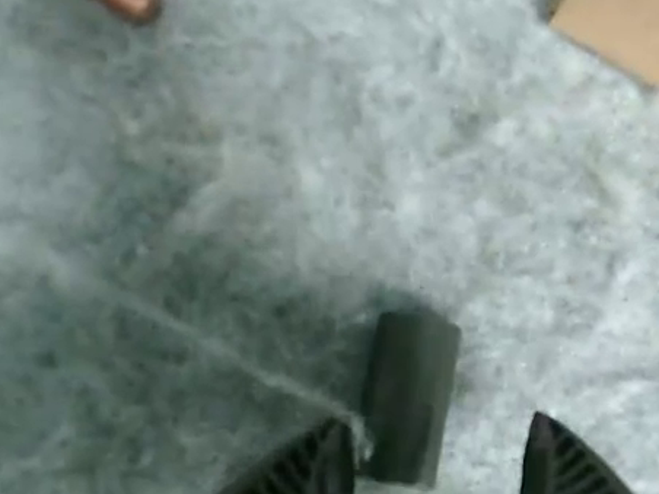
(1) Tell me how wide the black sleeve at 411,394 is.
Solution: 1.8 cm.
(2) Tell me how far into the scene the black sleeve at 411,394 sits, measured from the camera.
Solution: 12.9 cm.
(3) what length is the black sleeve at 411,394
Solution: 3.5 cm.
